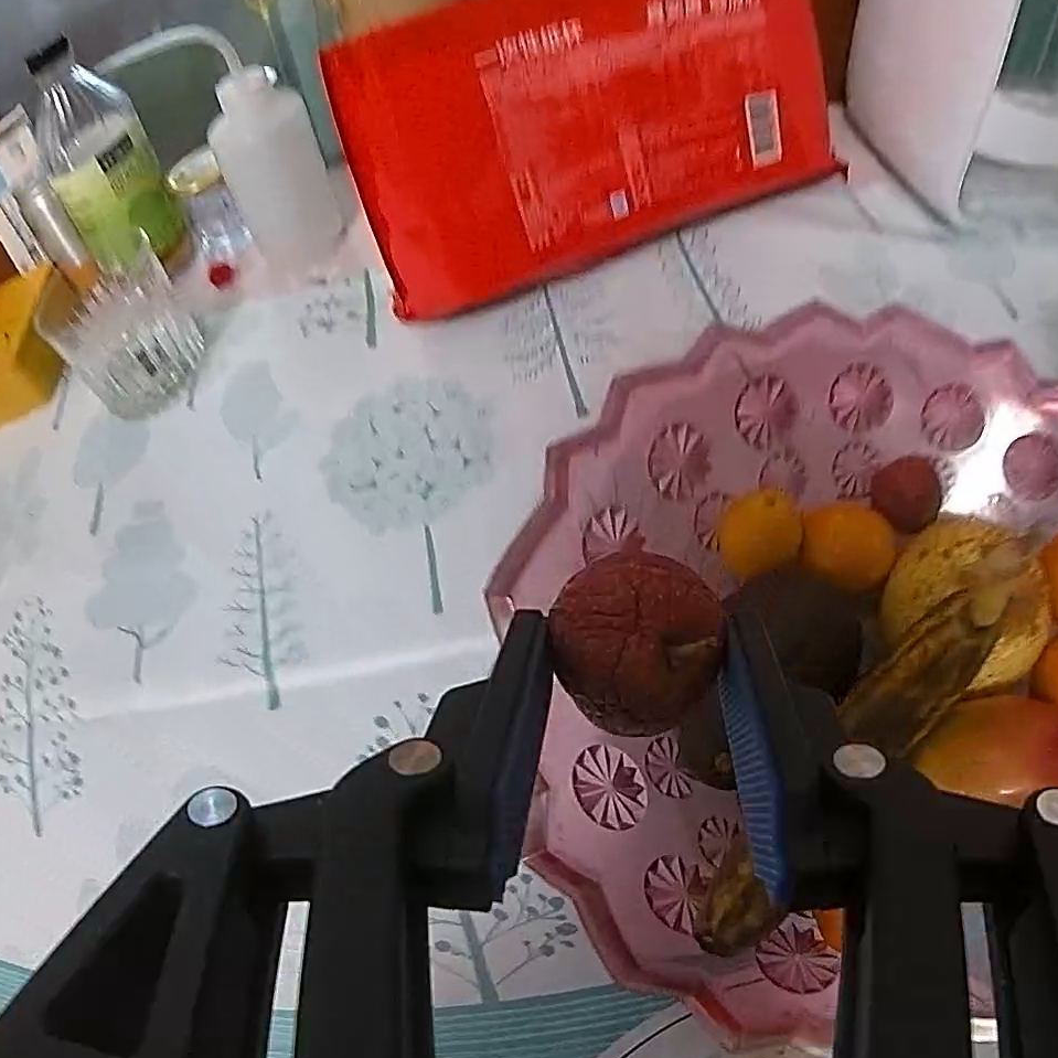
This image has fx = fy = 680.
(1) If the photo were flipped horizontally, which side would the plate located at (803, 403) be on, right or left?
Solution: left
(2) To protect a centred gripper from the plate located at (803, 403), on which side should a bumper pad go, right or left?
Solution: right
